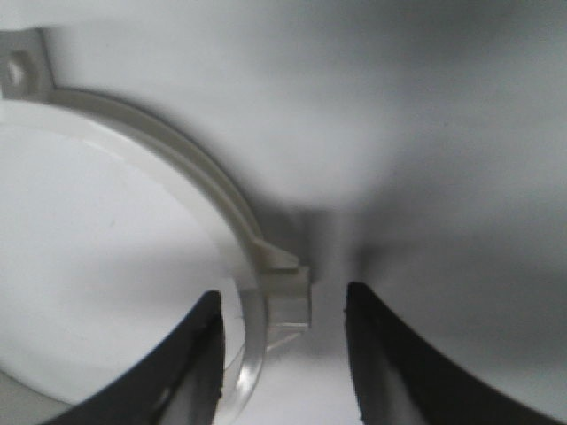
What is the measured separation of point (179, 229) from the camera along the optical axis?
0.421ft

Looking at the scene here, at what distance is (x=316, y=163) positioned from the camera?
11.9 cm

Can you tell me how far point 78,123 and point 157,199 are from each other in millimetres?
31

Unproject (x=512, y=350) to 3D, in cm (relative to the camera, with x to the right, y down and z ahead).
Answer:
(7.0, 4.4, 13.2)

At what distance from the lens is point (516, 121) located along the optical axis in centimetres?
11.0

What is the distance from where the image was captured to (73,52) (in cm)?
11.5

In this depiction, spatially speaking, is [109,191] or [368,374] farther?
[109,191]

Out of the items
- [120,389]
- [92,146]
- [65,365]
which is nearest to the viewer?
[120,389]

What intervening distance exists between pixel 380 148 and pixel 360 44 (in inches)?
1.05

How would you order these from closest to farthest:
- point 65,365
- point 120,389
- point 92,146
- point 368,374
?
point 120,389 < point 368,374 < point 92,146 < point 65,365

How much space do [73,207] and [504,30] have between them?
0.402ft

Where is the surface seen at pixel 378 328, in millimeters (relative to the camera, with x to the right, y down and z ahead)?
(20, 26, 90)

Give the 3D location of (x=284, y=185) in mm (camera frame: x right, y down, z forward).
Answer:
(1, -5, 123)

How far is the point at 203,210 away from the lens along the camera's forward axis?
0.351 feet

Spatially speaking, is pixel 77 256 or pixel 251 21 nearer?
pixel 251 21

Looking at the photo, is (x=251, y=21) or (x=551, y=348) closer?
(x=251, y=21)

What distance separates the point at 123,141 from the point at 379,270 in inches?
3.08

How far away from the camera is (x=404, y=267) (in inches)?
4.99

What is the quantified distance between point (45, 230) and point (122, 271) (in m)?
0.03

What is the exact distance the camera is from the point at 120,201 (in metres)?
0.13

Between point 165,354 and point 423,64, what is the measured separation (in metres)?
0.09

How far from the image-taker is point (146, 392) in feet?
0.23

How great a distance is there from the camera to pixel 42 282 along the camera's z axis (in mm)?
138
